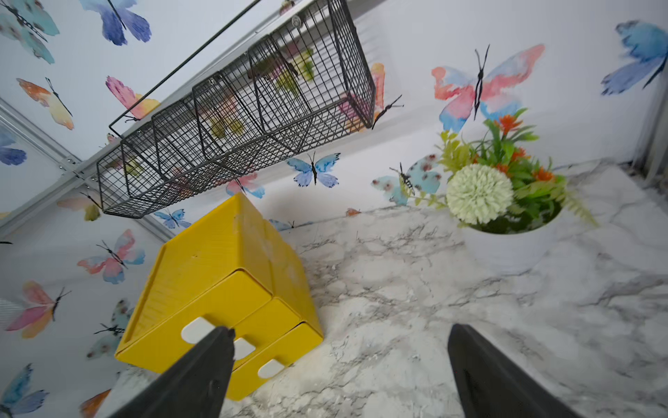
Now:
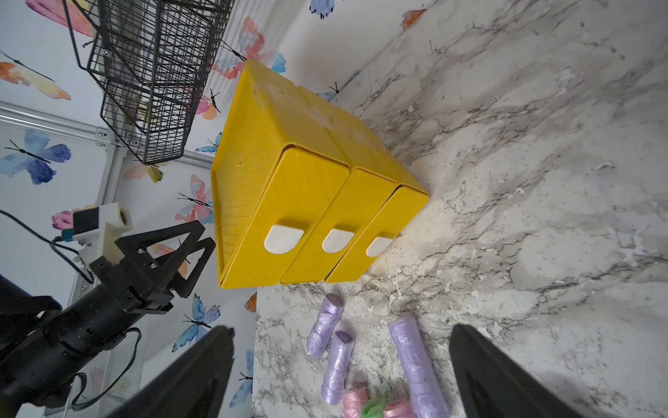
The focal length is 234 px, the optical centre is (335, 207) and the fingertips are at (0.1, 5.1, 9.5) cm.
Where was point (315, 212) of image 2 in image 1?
[234, 319]
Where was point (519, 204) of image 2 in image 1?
[373, 367]
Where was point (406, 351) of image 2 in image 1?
out of view
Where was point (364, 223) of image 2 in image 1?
[266, 343]
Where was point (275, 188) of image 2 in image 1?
[216, 291]
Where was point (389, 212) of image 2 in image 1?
[288, 340]
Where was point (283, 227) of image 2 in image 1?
[204, 321]
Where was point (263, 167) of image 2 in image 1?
[215, 271]
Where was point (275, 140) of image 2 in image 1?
[233, 260]
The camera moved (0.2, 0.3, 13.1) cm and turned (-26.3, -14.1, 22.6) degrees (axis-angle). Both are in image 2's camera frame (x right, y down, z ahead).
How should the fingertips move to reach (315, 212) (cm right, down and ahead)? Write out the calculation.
Same point in image 1: (234, 319)
Lens distortion: small, but non-square pixels can throw off triangulation
Estimated depth ≈ 24.6 cm
Right of the camera = (x - centre x) · depth / focal length = (315 - 335) · 24.6 / 234 = -2.1 cm
Down from the camera = (y - centre y) · depth / focal length = (212 - 207) · 24.6 / 234 = 0.5 cm
Offset = (right, down, depth) - fingertips = (-2.1, 0.5, 24.6) - (0.1, 5.1, 9.5) = (-2.2, -4.6, 15.1) cm
If I closed now, would that point be between the fingertips? no
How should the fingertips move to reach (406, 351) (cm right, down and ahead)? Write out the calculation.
Same point in image 1: out of view, so can't triangulate
Estimated depth ≈ 29.1 cm
Right of the camera ≈ 8.9 cm
Down from the camera ≈ 16.7 cm
Offset = (right, down, depth) - fingertips = (8.9, 16.7, 29.1) - (0.1, 5.1, 9.5) = (8.8, 11.6, 19.6) cm
If I closed now, would that point be between the fingertips? no
